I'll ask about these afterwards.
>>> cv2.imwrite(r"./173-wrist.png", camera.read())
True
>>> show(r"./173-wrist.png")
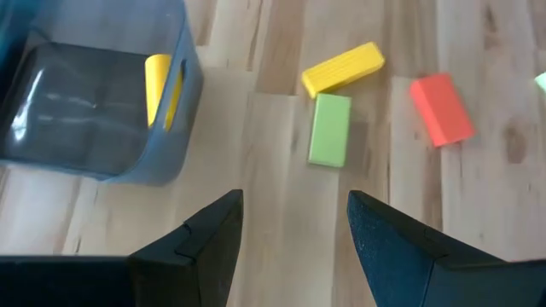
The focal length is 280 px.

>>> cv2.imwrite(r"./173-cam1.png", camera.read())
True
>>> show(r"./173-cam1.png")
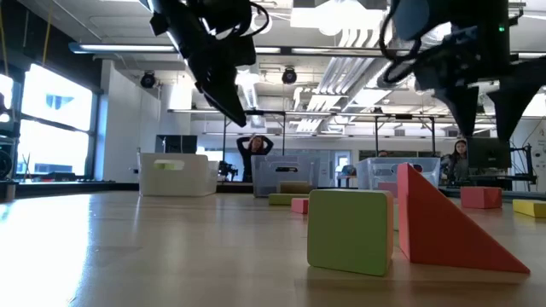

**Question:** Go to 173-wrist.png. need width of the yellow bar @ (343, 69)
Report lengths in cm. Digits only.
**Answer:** 2.7

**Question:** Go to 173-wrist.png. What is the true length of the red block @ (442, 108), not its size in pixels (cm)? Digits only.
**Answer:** 6.2

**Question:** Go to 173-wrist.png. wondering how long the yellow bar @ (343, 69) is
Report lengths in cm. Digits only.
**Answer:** 7.5

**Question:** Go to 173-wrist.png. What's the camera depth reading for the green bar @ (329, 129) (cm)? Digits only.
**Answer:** 23.3

